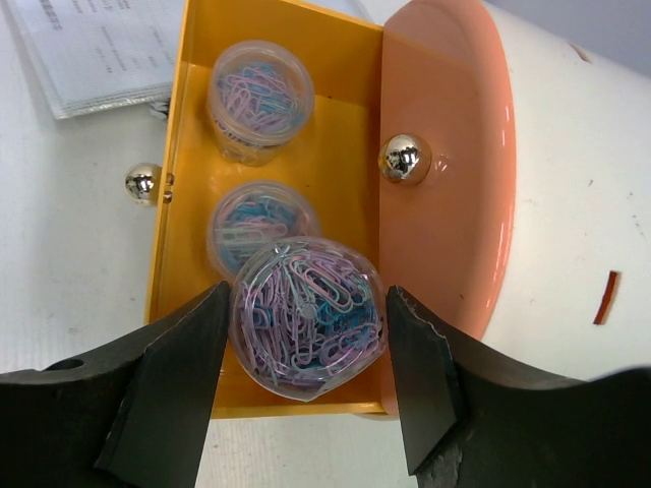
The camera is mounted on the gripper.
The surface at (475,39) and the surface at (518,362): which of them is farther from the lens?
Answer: The surface at (475,39)
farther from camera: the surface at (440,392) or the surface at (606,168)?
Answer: The surface at (606,168)
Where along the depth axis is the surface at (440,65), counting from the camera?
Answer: 17.1 centimetres
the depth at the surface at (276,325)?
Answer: 13.7 centimetres
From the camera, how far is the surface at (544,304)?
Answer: 14.2 centimetres
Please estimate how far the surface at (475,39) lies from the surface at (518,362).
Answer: 13.0 centimetres
